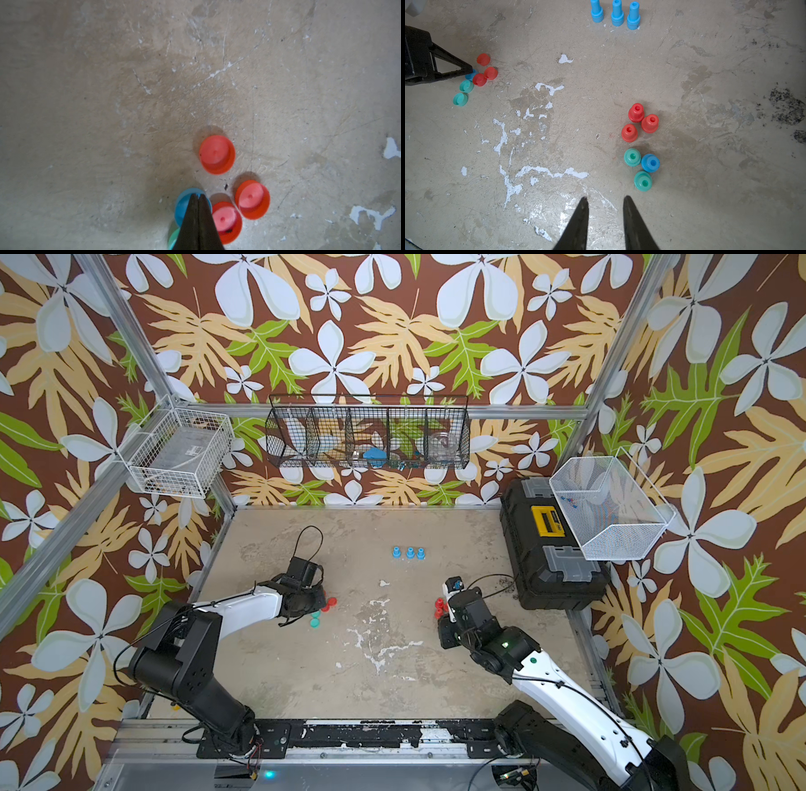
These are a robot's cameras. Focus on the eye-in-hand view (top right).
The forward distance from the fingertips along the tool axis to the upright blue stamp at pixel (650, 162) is 3.4 inches.
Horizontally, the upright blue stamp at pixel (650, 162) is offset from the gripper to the right.
